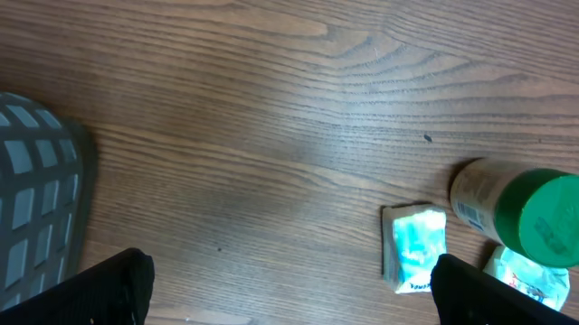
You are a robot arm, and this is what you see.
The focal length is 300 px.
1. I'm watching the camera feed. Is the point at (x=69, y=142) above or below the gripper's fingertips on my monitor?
Above.
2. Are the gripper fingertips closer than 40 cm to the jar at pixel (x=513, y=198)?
Yes.
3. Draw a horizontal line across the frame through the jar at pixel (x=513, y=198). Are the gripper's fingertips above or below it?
Below.
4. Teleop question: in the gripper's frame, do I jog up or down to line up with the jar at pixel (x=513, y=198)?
Down.
